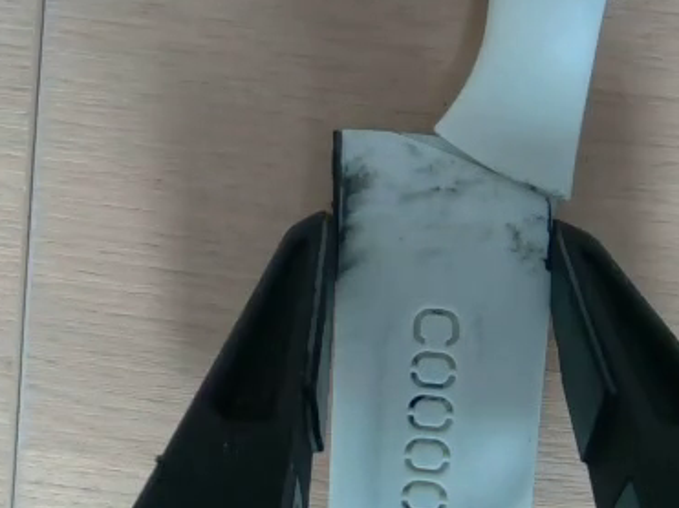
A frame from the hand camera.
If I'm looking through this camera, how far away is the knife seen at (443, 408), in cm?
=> roughly 12.3cm
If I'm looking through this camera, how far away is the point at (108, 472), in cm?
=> roughly 14.6cm
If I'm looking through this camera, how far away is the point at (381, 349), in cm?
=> roughly 12.4cm
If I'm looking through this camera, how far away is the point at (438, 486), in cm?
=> roughly 12.3cm
